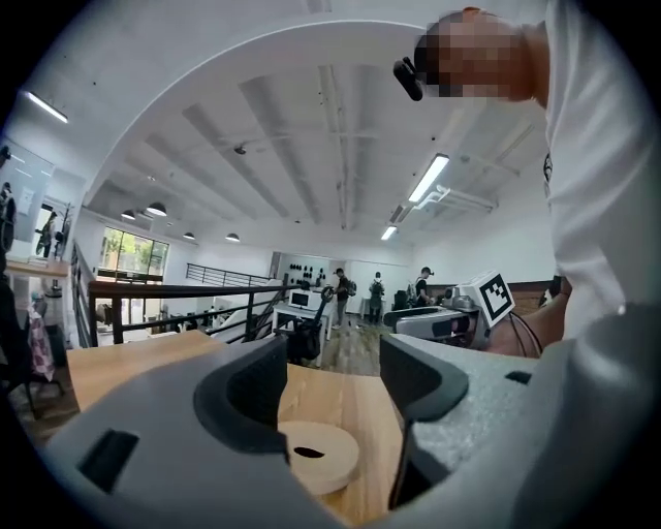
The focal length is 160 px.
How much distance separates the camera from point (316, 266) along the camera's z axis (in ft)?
19.523

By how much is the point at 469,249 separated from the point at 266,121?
14.833 ft

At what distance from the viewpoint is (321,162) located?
301.0 cm

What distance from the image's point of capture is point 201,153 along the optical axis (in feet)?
8.645

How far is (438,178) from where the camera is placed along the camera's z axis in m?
2.317

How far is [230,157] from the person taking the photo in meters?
2.930

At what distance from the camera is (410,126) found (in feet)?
5.509

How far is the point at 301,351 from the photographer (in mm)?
1456

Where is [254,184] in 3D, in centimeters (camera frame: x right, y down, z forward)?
(-228.6, -225.1, 404.8)

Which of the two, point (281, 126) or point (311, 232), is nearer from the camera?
point (281, 126)

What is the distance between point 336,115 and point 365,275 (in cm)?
480.9

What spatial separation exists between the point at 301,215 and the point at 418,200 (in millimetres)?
4582

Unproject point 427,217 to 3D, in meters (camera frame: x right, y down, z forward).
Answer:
(2.476, -1.140, 3.656)

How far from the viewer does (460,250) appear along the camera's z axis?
9.680ft

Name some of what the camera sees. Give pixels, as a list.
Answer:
- black railing (176, 305)
- round box (309, 455)

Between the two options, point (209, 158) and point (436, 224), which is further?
point (436, 224)

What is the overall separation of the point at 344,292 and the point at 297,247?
285.0 cm
